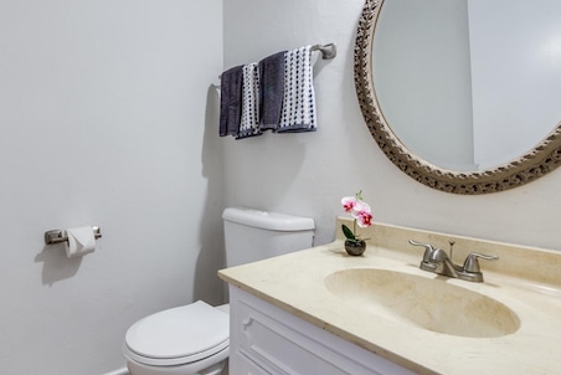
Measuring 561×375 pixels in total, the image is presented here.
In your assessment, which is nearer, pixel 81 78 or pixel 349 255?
pixel 349 255

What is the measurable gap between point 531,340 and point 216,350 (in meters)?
0.90

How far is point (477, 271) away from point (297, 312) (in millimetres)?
523

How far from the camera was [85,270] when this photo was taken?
1.47 m

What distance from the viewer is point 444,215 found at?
108cm

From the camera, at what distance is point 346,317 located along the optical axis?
72 cm

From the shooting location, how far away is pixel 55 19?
1.29m

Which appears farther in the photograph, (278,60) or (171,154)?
(171,154)

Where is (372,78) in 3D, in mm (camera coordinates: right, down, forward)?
(322, -391, 1191)

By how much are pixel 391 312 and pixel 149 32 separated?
1.60m

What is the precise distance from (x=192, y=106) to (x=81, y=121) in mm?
578

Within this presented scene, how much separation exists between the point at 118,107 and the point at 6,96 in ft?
1.44

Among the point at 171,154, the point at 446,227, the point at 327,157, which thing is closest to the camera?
the point at 446,227

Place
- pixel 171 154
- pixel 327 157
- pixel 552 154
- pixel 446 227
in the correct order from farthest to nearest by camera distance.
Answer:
pixel 171 154 > pixel 327 157 > pixel 446 227 > pixel 552 154

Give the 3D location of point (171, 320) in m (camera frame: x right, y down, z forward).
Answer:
(-0.44, 0.53, 1.32)

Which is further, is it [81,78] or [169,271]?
[169,271]

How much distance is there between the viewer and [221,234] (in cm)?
196

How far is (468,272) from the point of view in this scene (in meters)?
0.95

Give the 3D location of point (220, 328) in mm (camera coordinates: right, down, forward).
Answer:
(-237, 529, 1283)

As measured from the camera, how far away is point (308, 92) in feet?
4.35

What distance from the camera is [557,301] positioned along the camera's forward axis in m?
0.84

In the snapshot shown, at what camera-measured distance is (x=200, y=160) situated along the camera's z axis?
72.2 inches

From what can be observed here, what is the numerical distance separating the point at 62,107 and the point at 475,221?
5.30ft
